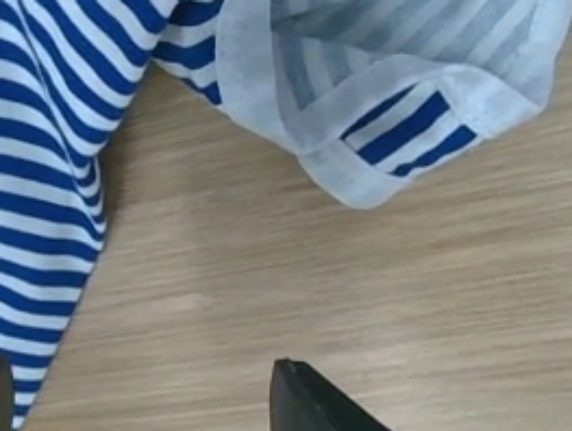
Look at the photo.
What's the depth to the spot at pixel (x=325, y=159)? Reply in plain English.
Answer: Seen from the camera, the spot at pixel (x=325, y=159) lies at a depth of 20.7 centimetres.
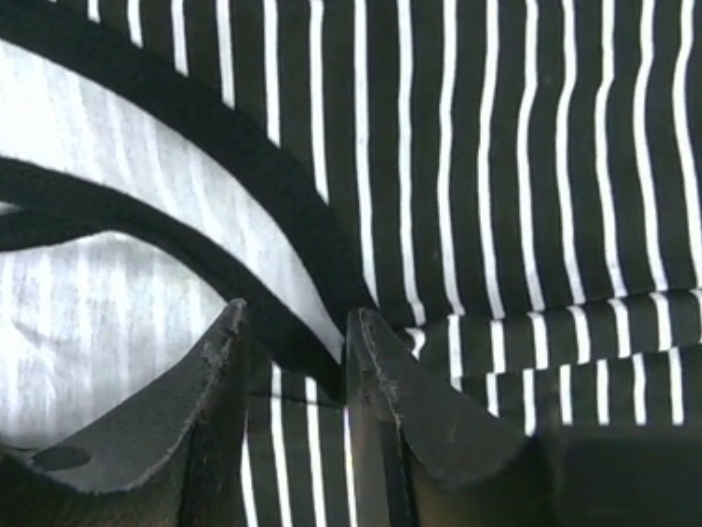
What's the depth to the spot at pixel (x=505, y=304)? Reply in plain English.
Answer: Seen from the camera, the spot at pixel (x=505, y=304) lies at a depth of 18.2 centimetres.
